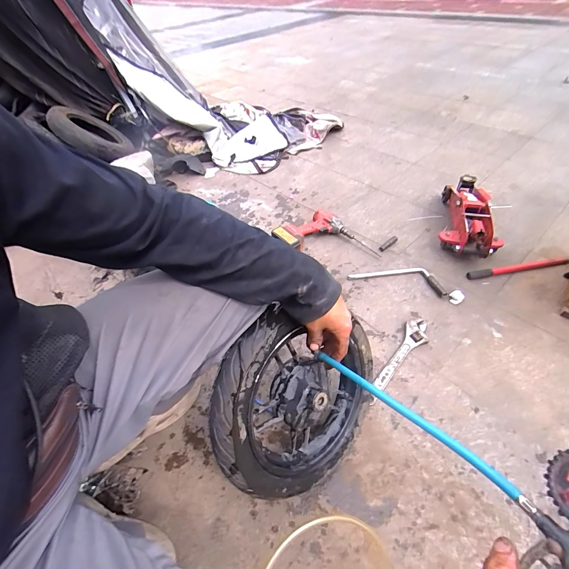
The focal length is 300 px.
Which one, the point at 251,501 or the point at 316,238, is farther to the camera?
the point at 316,238

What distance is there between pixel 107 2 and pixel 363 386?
76.39 inches

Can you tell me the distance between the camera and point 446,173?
4.337 ft

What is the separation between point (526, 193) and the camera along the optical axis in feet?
3.964

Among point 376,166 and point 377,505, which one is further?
point 376,166

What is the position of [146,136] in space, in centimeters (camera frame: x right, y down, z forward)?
(-68.8, -74.1, 147.5)

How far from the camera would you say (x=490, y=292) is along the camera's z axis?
2.847ft

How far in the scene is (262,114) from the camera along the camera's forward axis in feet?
5.566

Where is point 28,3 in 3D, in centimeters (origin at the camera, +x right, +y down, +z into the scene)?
(-100.1, -109.8, 115.5)

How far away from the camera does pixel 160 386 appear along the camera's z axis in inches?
16.68

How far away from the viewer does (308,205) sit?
48.80 inches

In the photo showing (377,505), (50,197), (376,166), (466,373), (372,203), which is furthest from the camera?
(376,166)

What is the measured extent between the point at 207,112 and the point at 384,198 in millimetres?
998

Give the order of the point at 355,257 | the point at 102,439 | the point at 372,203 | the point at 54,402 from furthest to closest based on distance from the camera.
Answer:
the point at 372,203 > the point at 355,257 > the point at 102,439 > the point at 54,402

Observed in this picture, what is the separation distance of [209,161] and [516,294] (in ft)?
4.594

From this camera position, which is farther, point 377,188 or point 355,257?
point 377,188

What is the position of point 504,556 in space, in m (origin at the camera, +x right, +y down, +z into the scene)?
(0.193, 0.239, 0.260)

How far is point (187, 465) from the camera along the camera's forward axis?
626mm

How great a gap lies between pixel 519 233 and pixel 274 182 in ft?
3.285

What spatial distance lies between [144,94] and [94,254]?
56.74 inches

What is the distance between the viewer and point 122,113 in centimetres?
142.4

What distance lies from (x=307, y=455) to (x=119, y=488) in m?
0.393

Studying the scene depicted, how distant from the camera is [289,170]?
4.801 feet
